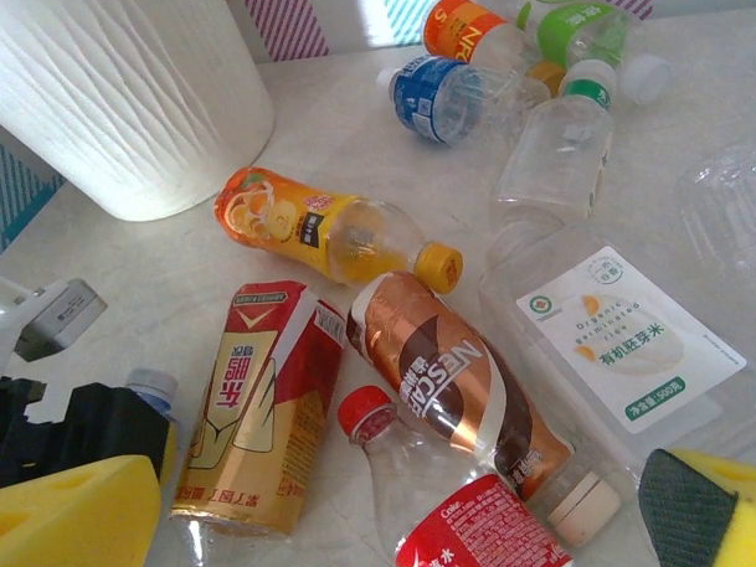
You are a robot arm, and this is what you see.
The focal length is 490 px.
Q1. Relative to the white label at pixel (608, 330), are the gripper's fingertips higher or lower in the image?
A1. lower

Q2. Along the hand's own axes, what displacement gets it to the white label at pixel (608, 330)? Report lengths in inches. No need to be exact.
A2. right by 4 in, down by 2 in and forward by 5 in

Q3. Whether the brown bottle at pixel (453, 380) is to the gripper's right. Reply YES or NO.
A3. YES

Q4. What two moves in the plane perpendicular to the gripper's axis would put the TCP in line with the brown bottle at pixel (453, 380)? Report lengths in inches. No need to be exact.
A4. right by 1 in and down by 3 in

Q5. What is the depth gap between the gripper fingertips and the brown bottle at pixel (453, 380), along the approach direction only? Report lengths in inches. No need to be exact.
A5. 5 in

